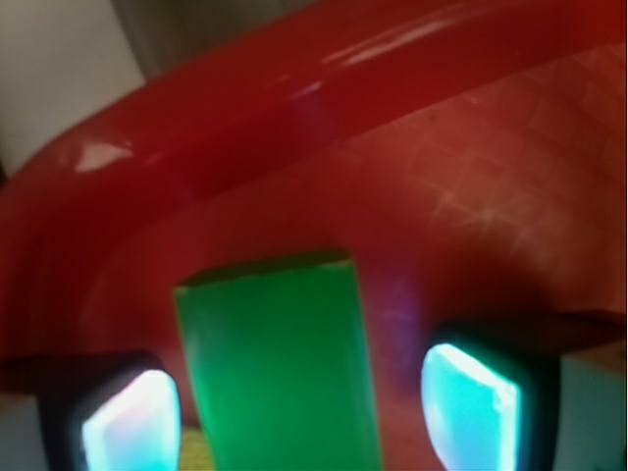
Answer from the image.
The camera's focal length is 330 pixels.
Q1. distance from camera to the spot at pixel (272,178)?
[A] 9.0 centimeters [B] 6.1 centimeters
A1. [B]

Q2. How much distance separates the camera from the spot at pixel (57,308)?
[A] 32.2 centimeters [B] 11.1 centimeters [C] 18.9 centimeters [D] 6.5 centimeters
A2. [D]

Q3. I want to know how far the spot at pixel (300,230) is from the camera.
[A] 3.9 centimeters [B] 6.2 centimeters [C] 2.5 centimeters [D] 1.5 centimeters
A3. [B]

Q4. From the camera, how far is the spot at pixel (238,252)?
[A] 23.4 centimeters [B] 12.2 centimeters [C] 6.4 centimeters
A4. [C]

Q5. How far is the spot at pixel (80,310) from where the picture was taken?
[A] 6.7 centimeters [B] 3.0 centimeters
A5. [A]

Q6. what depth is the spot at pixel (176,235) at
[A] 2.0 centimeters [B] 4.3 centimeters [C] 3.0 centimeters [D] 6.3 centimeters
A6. [D]

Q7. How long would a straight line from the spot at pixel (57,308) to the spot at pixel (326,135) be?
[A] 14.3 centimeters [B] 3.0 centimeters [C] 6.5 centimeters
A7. [C]

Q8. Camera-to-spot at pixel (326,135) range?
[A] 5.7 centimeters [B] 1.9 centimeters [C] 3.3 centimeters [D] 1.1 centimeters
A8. [A]

